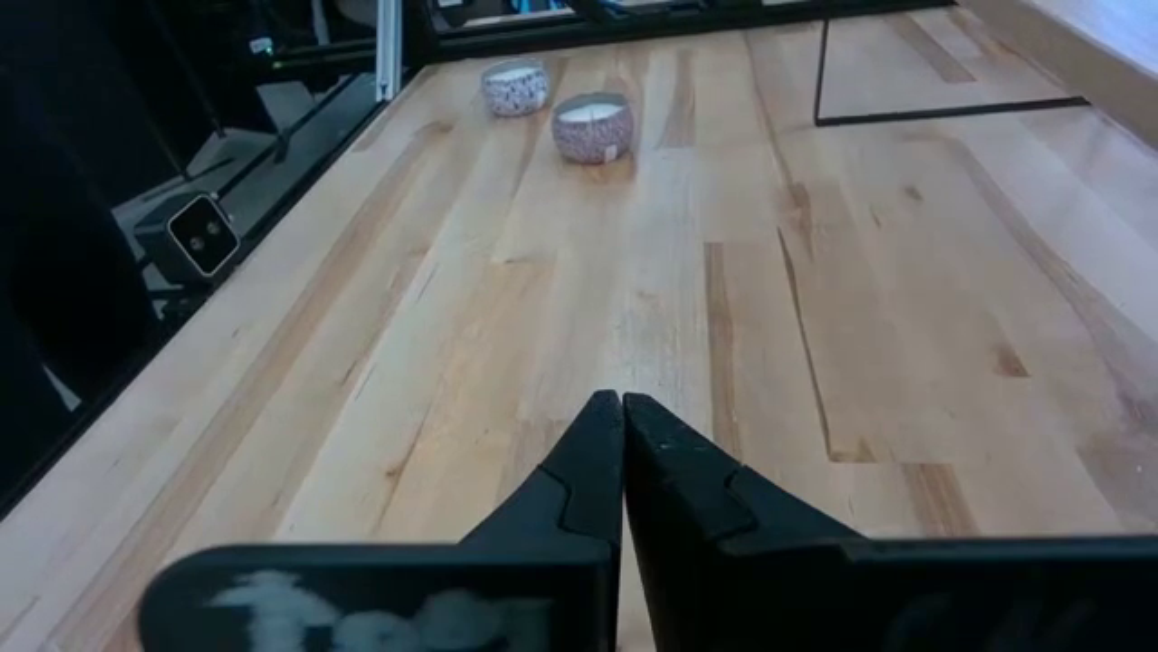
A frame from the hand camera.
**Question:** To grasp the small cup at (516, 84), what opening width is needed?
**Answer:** 6.2 centimetres

